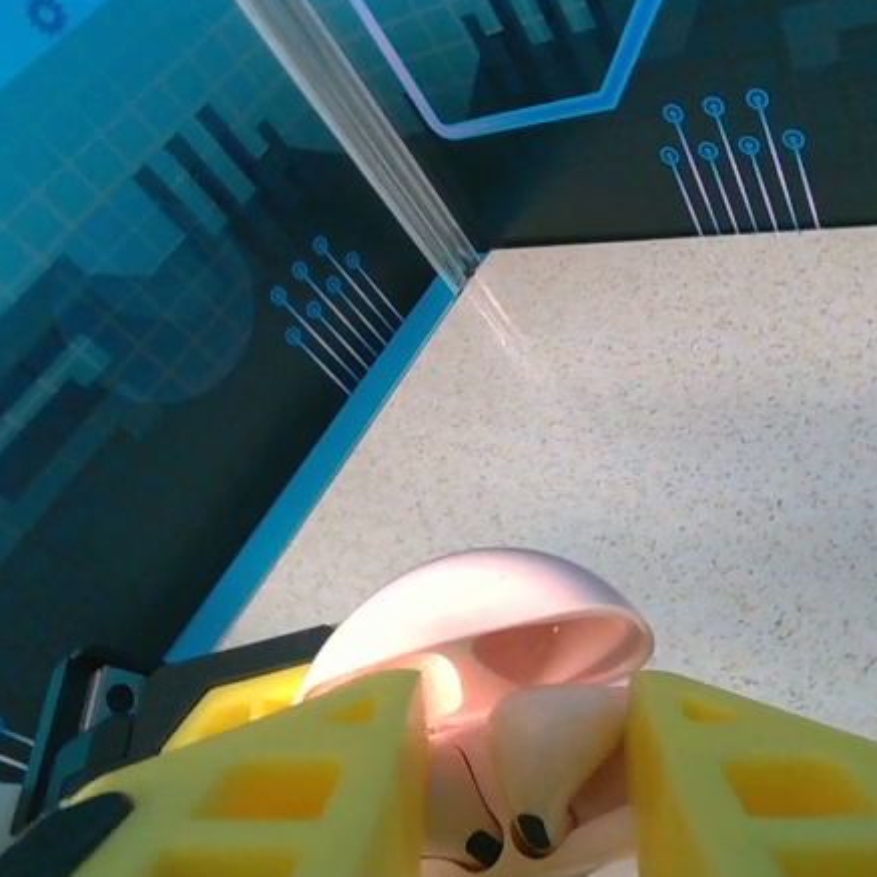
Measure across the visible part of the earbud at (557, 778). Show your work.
Actual span: about 1.8 cm
Opposite edges: (557, 687), (557, 847)
Span in the image = 847 - 687 = 160 px
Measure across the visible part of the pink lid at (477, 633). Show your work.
Actual span: about 4.2 cm
Opposite edges: (303, 682), (618, 594)
Span in the image = sqrt((618 - 303)^2 + (682 - 594)^2) = 327 px
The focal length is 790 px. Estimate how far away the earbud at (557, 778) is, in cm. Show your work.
Distance = focal length * actual span / span in the image = 790 * 1.8 / 160 = 8.9 cm
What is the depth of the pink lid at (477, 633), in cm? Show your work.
Distance = focal length * actual span / span in the image = 790 * 4.2 / 327 = 10.1 cm
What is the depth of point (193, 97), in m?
0.71
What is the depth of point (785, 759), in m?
0.07
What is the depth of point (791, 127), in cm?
60.4
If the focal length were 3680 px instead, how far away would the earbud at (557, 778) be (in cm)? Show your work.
Distance = focal length * actual span / span in the image = 3680 * 1.8 / 160 = 41.4 cm
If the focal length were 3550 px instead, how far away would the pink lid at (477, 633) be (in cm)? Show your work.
Distance = focal length * actual span / span in the image = 3550 * 4.2 / 327 = 45.6 cm
